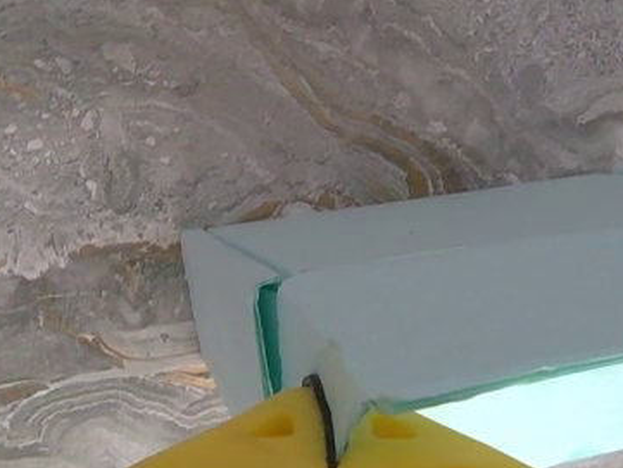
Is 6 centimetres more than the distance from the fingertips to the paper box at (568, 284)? yes
